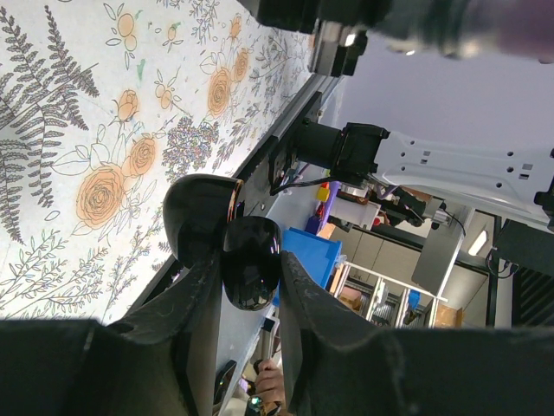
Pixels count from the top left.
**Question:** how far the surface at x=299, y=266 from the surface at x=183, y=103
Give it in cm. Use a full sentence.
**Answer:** The direct distance between the surface at x=299, y=266 and the surface at x=183, y=103 works out to 19.4 cm.

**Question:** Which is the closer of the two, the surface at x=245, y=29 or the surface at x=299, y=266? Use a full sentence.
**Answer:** When the surface at x=245, y=29 and the surface at x=299, y=266 are compared by distance to the camera, the closer is the surface at x=299, y=266.

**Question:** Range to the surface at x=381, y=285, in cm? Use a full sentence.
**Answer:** From where the picture was taken, the surface at x=381, y=285 is about 425.3 cm away.

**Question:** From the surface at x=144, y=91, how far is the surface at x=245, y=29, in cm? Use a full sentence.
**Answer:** distance from the surface at x=144, y=91 to the surface at x=245, y=29 is roughly 14.3 cm

